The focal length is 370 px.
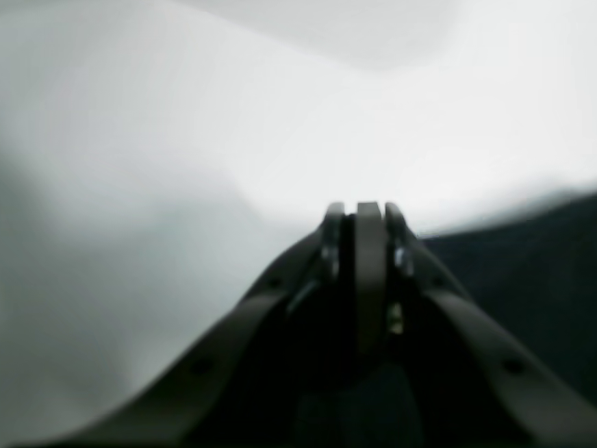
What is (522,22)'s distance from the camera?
0.202 m

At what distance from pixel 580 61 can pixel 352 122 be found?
137 millimetres

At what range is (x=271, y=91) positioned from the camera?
8.54 inches

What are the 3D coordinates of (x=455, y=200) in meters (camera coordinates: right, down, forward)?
(0.083, -0.013, 0.187)

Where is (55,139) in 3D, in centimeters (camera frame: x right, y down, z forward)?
(-12.8, -4.5, 22.3)

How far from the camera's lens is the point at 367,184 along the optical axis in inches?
7.83

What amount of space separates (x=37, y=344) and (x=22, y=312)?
0.71 inches

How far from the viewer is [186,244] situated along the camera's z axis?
19.8 centimetres

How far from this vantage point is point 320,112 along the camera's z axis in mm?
211

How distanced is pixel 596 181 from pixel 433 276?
6.17 inches

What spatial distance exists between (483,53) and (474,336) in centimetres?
19.8

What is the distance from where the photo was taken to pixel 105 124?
221 mm

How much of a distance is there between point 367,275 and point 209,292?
11.2cm

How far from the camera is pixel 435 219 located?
0.610 ft

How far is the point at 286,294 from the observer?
3.28 inches

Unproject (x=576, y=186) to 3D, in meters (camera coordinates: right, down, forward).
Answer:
(0.146, -0.020, 0.174)

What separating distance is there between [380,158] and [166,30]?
0.474 feet

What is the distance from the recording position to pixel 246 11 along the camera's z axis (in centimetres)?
22.4
